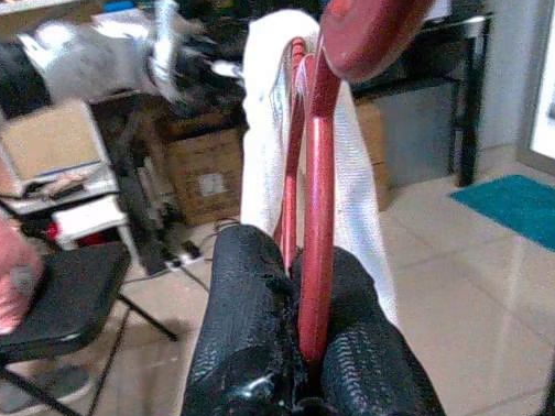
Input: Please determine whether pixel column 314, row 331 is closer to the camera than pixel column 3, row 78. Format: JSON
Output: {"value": true}
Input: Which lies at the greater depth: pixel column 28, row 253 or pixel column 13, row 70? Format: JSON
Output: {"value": "pixel column 28, row 253"}
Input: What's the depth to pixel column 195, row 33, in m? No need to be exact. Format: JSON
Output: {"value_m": 0.39}
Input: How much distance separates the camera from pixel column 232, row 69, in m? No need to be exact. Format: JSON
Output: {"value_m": 0.38}
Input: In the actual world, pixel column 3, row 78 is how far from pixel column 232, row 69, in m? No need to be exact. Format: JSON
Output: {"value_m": 0.18}
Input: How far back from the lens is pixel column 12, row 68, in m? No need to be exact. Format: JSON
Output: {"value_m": 0.35}
